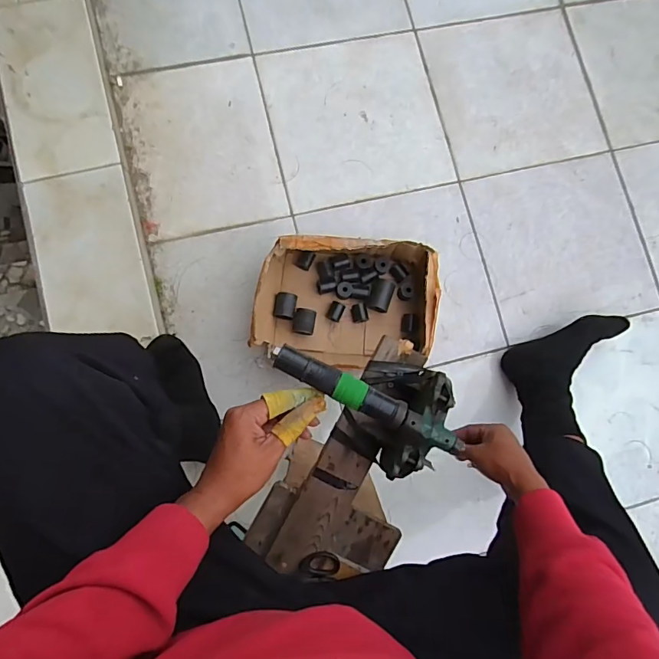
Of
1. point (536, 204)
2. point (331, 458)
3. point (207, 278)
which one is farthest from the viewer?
point (536, 204)

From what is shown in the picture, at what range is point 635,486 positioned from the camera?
1003mm

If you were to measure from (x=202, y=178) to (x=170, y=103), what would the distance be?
19.4 cm

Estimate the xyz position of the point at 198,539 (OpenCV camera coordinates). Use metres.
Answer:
(-0.127, 0.202, 0.440)

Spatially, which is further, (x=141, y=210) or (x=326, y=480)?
(x=141, y=210)

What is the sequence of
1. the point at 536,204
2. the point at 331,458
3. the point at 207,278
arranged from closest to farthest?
1. the point at 331,458
2. the point at 207,278
3. the point at 536,204

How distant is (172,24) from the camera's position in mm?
1070

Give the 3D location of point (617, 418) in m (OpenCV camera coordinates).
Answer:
(0.643, 0.198, 1.020)

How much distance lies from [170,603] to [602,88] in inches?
55.27

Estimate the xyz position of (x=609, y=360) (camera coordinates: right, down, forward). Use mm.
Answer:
(644, 71, 1049)

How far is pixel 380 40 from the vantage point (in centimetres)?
110.2

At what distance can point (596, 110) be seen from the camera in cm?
113.0

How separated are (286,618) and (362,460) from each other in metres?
0.216

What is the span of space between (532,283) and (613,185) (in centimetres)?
33.6

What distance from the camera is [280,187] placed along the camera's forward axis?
103.2 centimetres

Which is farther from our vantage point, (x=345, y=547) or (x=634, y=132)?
(x=634, y=132)

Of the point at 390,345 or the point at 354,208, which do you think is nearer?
the point at 390,345

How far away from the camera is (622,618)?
0.405 m

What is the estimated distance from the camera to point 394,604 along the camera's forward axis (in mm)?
592

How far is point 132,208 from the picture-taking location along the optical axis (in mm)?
948

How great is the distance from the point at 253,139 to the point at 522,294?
71.0 centimetres

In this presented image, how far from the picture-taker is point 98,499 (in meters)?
0.487

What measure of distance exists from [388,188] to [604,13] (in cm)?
76.3
